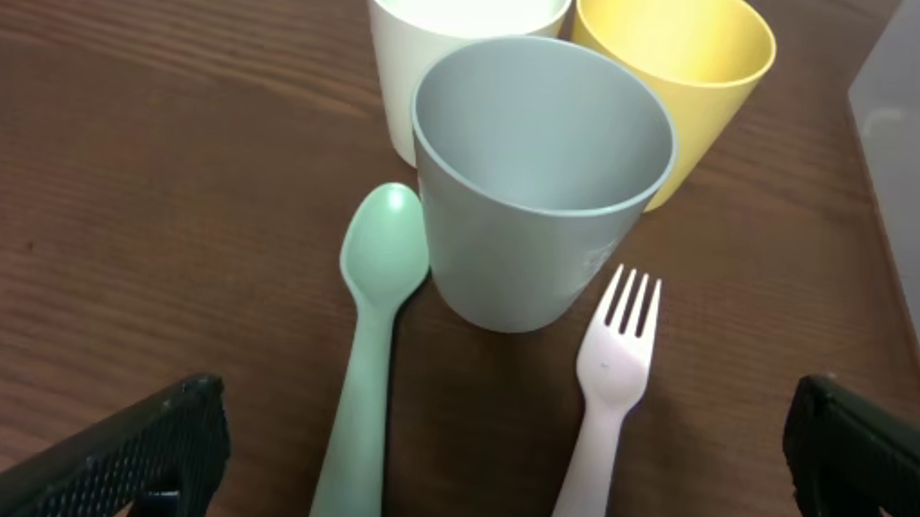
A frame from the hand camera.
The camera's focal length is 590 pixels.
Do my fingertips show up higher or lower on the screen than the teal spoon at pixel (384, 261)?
lower
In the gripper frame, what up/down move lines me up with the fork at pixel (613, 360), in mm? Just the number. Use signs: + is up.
-72
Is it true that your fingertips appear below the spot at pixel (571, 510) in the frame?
no
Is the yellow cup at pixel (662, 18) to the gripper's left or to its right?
right
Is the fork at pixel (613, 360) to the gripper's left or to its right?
right
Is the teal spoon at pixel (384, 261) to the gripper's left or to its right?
left
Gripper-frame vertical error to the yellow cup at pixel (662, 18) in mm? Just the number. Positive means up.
31
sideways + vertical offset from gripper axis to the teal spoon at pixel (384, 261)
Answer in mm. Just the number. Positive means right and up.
-43, -45
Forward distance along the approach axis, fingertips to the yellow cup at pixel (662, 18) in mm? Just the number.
187
